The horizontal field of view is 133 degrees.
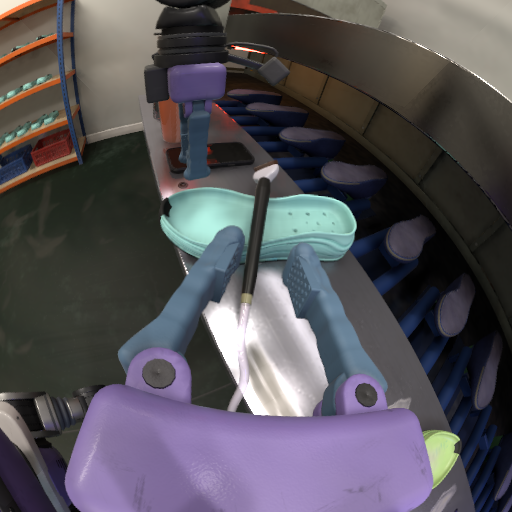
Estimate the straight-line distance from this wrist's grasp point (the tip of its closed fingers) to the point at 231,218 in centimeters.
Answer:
15.9

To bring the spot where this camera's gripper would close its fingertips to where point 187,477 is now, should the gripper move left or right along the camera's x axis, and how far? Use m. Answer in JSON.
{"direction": "left", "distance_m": 0.017}

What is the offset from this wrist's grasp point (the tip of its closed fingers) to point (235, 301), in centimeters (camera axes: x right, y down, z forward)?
(-2.8, 5.1, 10.6)

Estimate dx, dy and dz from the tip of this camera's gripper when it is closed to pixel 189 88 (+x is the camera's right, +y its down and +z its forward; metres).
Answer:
(-0.059, -0.135, 0.000)

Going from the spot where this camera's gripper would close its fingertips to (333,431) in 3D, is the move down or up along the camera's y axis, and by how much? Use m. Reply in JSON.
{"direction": "down", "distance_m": 0.039}

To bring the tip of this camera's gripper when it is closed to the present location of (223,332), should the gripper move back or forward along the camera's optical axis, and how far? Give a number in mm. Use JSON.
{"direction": "forward", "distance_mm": 83}

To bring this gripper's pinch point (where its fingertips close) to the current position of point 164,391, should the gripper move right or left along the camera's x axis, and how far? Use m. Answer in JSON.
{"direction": "left", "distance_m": 0.029}

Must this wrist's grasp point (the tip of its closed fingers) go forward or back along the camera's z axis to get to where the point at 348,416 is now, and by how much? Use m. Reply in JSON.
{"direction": "back", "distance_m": 0.094}

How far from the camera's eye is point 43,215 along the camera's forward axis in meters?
1.071

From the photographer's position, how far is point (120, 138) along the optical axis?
1.743 meters

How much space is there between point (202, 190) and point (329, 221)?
185mm

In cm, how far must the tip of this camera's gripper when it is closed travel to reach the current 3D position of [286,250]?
13.9

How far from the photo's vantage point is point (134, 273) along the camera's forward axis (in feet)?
3.424

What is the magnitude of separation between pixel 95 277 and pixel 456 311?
1.423 metres

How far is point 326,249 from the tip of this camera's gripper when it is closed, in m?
0.168

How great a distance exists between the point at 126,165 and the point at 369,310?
1.941m

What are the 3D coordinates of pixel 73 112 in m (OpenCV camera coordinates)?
(-1.549, -1.218, 1.120)

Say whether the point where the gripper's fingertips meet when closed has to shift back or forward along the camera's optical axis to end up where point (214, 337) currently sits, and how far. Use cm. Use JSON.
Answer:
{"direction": "forward", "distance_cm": 7.8}

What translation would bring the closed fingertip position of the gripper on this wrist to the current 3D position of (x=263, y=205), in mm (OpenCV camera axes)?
(4, -61, 125)

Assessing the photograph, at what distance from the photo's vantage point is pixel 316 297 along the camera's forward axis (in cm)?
10.2
